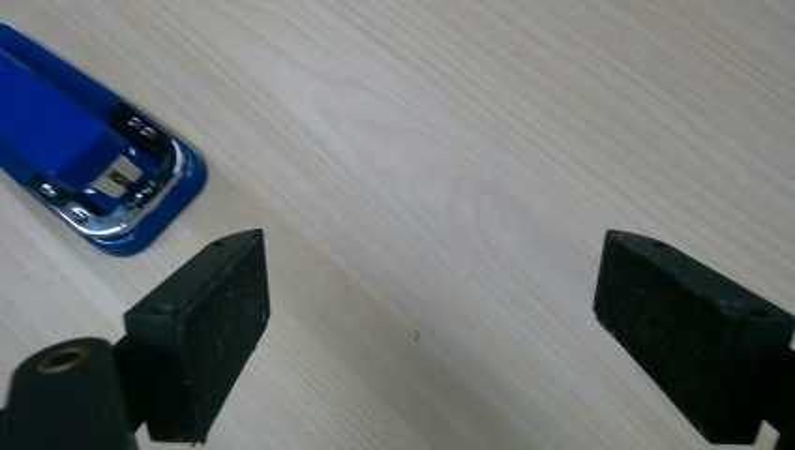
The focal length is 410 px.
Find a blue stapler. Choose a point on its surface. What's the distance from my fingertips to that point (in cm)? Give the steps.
Where the fingertips would meet: pixel (429, 248), depth ≈ 11.2 cm
Blue stapler: pixel (92, 156), depth ≈ 15.2 cm
Forward = object depth - fingertip depth = 15.2 - 11.2 = 4.0 cm
Right of the fingertips ≈ -12.3 cm
Down from the fingertips ≈ -3.2 cm
Total distance = √(forward² + right² + down²) = √(4.0² + (-12.3)² + (-3.2)²) = 13.3 cm
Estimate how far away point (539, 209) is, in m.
0.197
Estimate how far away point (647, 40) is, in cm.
23.2
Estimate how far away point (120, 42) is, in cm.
21.0
